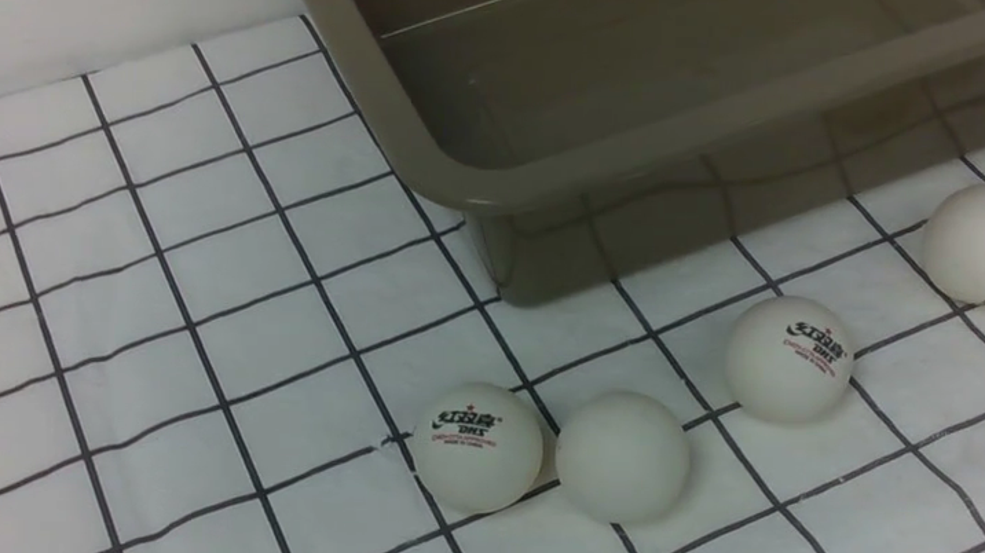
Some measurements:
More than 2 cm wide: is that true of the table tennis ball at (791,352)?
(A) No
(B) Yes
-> B
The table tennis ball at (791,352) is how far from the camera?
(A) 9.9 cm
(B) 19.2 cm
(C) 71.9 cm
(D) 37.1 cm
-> D
